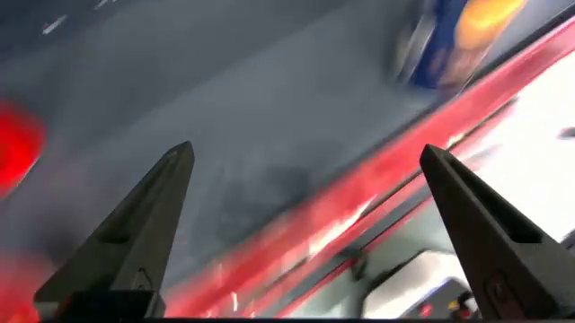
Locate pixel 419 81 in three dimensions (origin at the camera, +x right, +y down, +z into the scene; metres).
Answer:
(0.109, -0.071, 0.244)

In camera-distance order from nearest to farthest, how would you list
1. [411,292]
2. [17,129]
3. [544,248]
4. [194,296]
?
1. [544,248]
2. [194,296]
3. [17,129]
4. [411,292]

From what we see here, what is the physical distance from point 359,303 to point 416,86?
89.5 cm

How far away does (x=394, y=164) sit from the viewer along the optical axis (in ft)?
0.77

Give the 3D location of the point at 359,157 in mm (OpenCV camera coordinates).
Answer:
(55, -7, 223)

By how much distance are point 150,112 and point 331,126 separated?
15.8 centimetres

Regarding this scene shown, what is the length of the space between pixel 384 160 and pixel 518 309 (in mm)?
158

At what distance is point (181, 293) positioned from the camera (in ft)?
0.63

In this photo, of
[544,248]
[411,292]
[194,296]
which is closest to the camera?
[544,248]

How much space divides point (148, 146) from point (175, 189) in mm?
158

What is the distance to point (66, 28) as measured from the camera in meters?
0.31

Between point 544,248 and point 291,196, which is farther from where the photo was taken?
point 291,196

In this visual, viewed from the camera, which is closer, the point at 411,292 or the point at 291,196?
the point at 291,196

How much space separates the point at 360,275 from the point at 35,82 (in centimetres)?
97.5

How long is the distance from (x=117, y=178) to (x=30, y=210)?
6.9 centimetres

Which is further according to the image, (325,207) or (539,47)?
(539,47)

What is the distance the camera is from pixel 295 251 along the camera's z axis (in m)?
0.23

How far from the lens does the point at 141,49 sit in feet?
0.96

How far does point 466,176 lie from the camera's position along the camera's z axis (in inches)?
4.20

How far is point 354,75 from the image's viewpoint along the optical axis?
0.26m

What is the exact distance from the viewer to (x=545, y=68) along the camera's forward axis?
0.27m

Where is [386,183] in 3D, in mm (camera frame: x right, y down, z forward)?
(81, 14, 241)

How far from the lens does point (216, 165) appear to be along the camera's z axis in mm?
231
